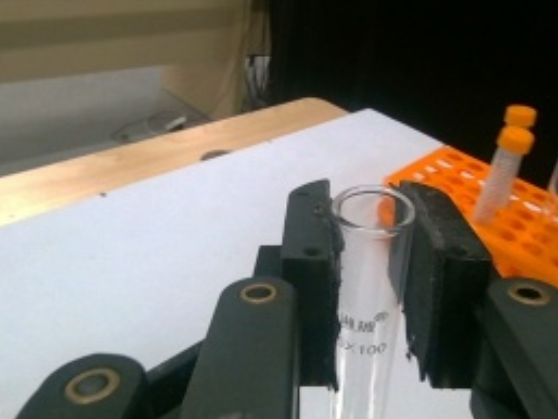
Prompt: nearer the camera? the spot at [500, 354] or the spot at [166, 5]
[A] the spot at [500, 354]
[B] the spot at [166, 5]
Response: A

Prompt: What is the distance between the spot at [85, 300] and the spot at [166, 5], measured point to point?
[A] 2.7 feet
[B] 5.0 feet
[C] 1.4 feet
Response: B

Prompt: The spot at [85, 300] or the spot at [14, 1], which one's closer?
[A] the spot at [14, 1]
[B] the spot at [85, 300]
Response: B

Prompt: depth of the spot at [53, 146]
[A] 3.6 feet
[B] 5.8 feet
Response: B

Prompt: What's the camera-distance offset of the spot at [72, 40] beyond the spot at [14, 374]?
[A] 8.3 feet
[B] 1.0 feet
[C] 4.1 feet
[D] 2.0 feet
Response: C

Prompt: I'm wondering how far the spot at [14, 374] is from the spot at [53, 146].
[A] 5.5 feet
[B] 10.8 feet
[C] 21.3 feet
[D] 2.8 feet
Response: A

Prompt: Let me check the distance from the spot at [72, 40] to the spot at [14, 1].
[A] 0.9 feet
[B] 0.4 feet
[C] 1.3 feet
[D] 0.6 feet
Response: D

